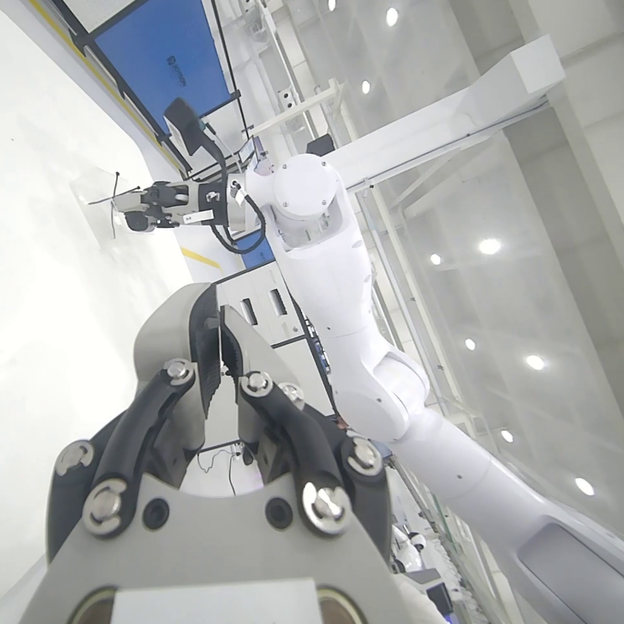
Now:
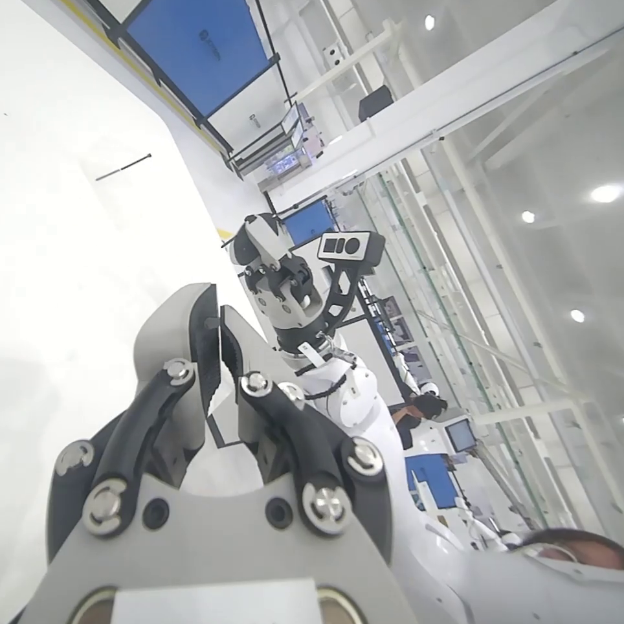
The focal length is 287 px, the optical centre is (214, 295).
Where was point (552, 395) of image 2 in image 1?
[451, 411]
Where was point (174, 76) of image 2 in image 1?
[138, 91]
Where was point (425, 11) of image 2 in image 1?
[363, 77]
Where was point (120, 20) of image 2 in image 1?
[89, 30]
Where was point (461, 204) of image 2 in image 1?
[385, 243]
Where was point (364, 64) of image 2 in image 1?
[312, 112]
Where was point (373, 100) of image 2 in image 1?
[318, 145]
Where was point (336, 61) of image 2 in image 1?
[289, 104]
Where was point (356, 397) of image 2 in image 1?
hidden
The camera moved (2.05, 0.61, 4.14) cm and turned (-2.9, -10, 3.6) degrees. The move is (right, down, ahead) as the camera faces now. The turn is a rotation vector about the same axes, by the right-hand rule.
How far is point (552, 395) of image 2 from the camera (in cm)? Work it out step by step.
In image 1: (451, 411)
Lens distortion: small
With the camera's turn undone = (451, 411) rotated by (2.9, 10, -3.6) degrees = (552, 395)
Parallax in x = 552 − 552 = 0 px, too small to triangulate
Estimated depth ≈ 344.3 cm
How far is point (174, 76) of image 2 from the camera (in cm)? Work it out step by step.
In image 1: (138, 91)
Lens distortion: small
With the camera's turn undone = (138, 91) rotated by (2.9, 10, -3.6) degrees = (175, 80)
Parallax in y = 80 − 76 = 4 px, too small to triangulate
Estimated depth ≈ 203.2 cm
